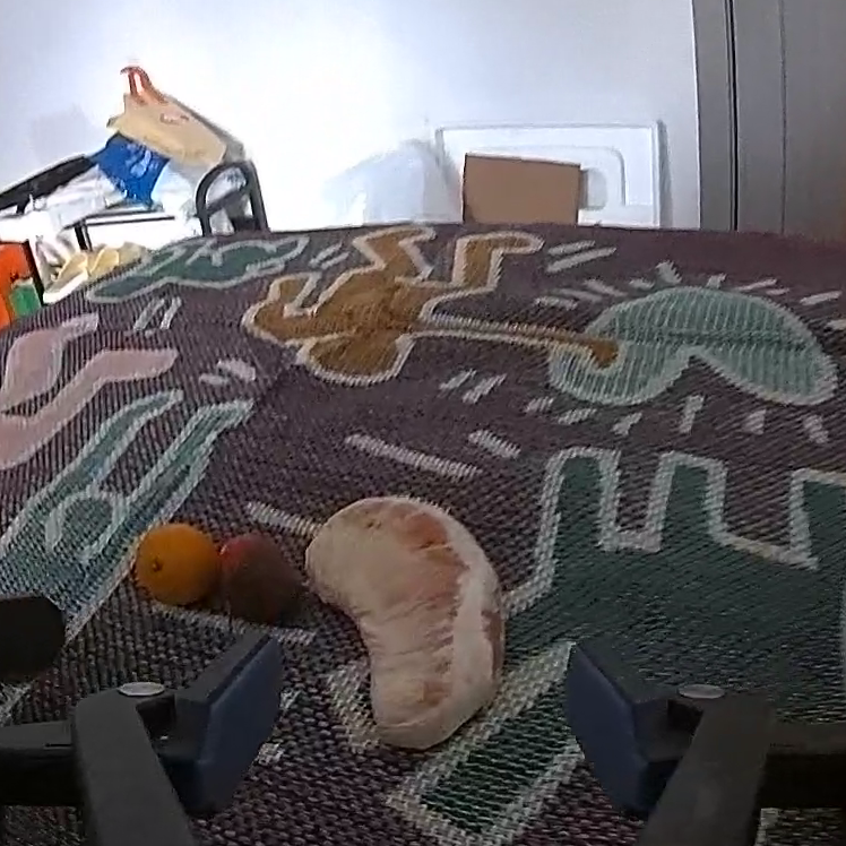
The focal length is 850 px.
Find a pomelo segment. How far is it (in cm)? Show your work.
Pixel: (419, 614)
Edge pixels: (361, 639), (498, 577)
Apparent size = sqrt((498 - 361)**2 + (639 - 577)**2) = 150 px
Real size ~ 3.9 cm
Depth = focal length * real size / apparent size = 850 * 3.9 / 150 = 22.1 cm
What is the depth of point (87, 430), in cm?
34.4
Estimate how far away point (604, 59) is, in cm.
148.5
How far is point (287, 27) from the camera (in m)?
1.671
